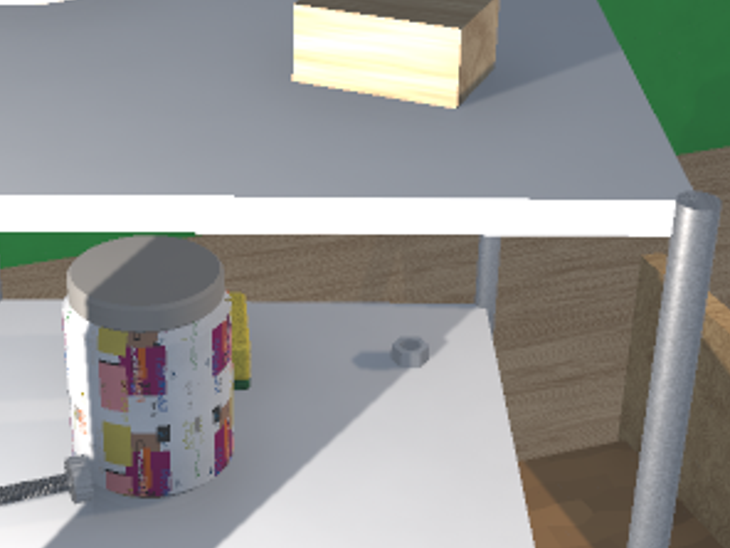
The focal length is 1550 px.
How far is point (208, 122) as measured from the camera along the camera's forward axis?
50.1 centimetres

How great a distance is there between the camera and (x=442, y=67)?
51.1 centimetres

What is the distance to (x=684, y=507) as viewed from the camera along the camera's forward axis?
129.1cm

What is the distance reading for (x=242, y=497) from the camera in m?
0.793

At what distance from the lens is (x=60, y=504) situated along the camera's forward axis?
0.782 m

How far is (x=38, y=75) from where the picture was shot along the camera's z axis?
1.753 feet

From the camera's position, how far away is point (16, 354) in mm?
910

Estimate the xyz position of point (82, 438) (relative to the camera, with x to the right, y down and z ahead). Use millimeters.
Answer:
(-144, 84, 782)

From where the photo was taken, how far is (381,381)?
89.5cm

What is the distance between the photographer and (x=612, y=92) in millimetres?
532
